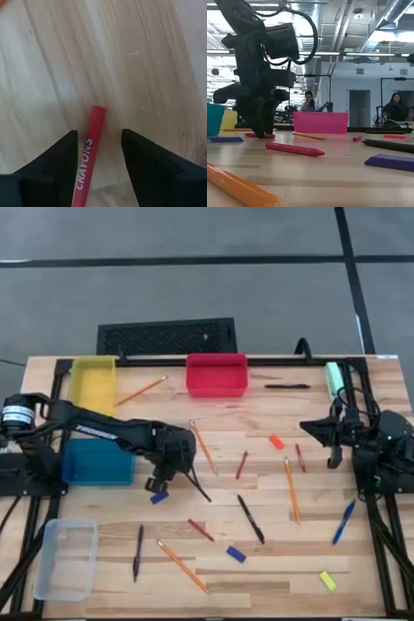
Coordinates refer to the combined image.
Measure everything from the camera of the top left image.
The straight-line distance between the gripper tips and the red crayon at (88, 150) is 1.0 cm.
